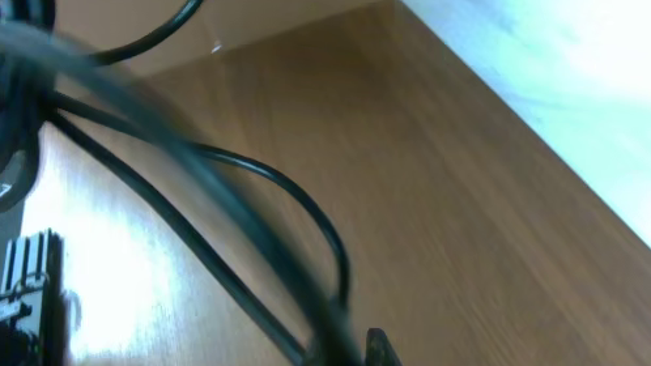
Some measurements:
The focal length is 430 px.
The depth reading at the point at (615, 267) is 49 cm.
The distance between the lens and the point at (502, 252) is 53 cm.
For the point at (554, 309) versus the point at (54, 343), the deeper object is the point at (54, 343).
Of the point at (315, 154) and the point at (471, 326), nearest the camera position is the point at (471, 326).
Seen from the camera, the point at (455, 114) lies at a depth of 70 cm.
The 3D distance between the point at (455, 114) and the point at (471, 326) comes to 36 cm.
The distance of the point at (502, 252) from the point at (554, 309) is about 9 cm.
